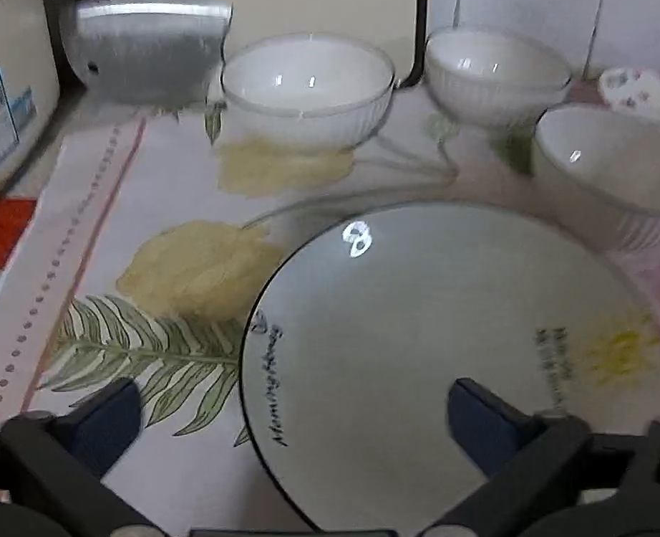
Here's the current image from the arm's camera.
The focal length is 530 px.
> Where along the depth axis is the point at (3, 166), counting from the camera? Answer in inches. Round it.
13 inches.
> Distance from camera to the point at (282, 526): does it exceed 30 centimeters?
No.
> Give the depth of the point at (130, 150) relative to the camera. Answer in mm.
375 millimeters.
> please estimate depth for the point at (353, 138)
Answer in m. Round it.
0.35 meters.
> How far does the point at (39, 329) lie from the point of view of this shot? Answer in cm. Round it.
26 centimeters.
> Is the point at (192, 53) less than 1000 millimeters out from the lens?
Yes.
